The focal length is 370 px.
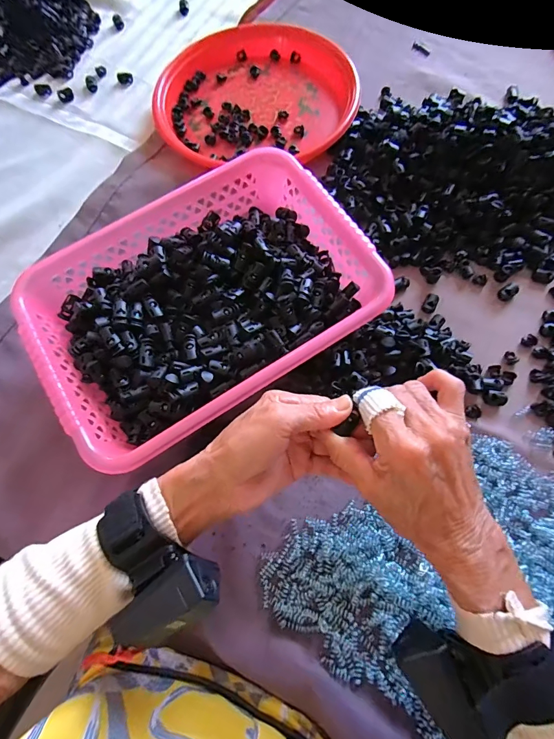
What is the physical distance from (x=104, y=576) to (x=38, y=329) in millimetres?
224

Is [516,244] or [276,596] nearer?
[276,596]

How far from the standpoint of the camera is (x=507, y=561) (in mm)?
232

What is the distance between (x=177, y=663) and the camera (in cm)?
30.9

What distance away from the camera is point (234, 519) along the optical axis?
0.348 meters

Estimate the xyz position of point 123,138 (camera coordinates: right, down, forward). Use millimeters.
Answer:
(-206, -311, 500)

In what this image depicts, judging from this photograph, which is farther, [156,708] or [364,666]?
[364,666]

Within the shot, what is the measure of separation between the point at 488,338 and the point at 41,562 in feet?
1.453

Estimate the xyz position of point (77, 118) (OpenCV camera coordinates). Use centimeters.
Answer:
(-27.2, -34.3, 51.0)

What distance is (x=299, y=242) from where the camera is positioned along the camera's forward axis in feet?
1.265

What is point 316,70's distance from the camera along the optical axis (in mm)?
505

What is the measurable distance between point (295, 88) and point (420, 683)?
25.18 inches

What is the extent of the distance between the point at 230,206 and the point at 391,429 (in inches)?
12.04

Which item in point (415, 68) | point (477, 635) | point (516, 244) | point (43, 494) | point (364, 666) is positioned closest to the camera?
point (477, 635)

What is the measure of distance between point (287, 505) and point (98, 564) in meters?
0.166

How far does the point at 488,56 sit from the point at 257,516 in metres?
0.690

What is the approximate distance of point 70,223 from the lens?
17.94 inches

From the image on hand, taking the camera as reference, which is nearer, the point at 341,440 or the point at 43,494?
the point at 341,440

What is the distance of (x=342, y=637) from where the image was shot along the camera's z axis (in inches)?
12.35

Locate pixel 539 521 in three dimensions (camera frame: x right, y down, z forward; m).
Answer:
(0.236, 0.136, 0.335)

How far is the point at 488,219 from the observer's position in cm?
40.8

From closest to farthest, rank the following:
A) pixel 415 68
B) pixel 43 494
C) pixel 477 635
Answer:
pixel 477 635, pixel 43 494, pixel 415 68

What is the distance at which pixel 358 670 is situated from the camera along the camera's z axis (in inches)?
12.13
